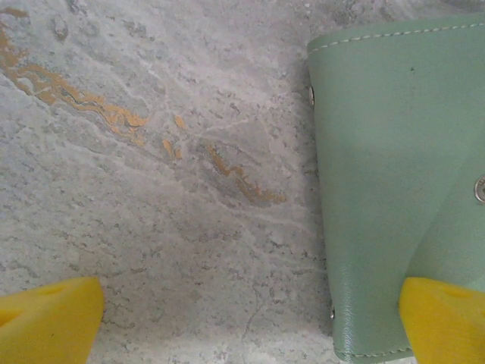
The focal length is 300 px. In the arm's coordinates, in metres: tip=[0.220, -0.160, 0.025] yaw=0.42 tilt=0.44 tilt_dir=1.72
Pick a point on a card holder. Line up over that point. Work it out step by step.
Card holder: at (394, 152)
Where the gripper would land: (246, 280)
Gap right in the picture: about 0.041 m
Gap up in the picture: about 0.044 m
Picture right, in the arm's axes = (cos(yaw), sin(yaw)) = (cos(0.42), sin(0.42)) = (0.913, 0.408)
Picture up, in the arm's axes = (-sin(yaw), cos(yaw)) = (-0.408, 0.913)
Move = gap right * picture right + gap up * picture up = 0.041 * (0.913, 0.408) + 0.044 * (-0.408, 0.913) = (0.019, 0.057) m
New position = tip + move = (0.220, -0.160) + (0.019, 0.057) = (0.239, -0.103) m
Length of the move = sqrt(0.019^2 + 0.057^2) = 0.060 m
Lined up before the move (within 0.02 m)? 0.060 >= 0.02, so no
